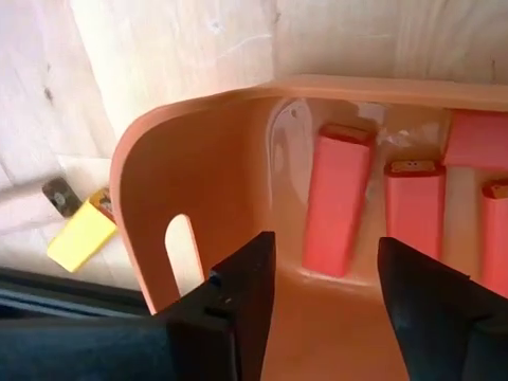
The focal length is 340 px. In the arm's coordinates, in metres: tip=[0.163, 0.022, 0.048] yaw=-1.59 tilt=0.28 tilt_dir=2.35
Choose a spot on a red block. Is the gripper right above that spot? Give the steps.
Red block: at (345, 143)
Going straight down, the gripper lands at: (349, 181)
Error right in the picture ≈ -0.002 m
Error up in the picture ≈ 0.017 m
Picture right, in the arm's axes = (cos(yaw), sin(yaw)) = (cos(-1.59), sin(-1.59)) = (-0.019, -1.000)
Picture up, in the arm's axes = (-sin(yaw), cos(yaw)) = (1.000, -0.019)
Move = error right * picture right + error up * picture up = -0.002 * (-0.019, -1.000) + 0.017 * (1.000, -0.019) = (0.017, 0.002) m
New position = tip + move = (0.163, 0.022) + (0.017, 0.002) = (0.180, 0.024) m
Distance to move = sqrt(0.017^2 + 0.002^2) = 0.017 m
Lined up (within 0.02 m)? 0.017 < 0.02, so yes
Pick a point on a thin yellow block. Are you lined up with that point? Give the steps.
Thin yellow block: at (88, 231)
Going straight down, the gripper lands at: (349, 181)
Error right in the picture ≈ -0.154 m
Error up in the picture ≈ -0.052 m
Picture right, in the arm's axes = (cos(yaw), sin(yaw)) = (cos(-1.59), sin(-1.59)) = (-0.019, -1.000)
Picture up, in the arm's axes = (-sin(yaw), cos(yaw)) = (1.000, -0.019)
Move = error right * picture right + error up * picture up = -0.154 * (-0.019, -1.000) + (-0.052) * (1.000, -0.019) = (-0.049, 0.155) m
New position = tip + move = (0.163, 0.022) + (-0.049, 0.155) = (0.114, 0.177) m
Distance to move = sqrt((-0.049)^2 + 0.155^2) = 0.163 m
Lined up (within 0.02 m)? 0.163 >= 0.02, so no
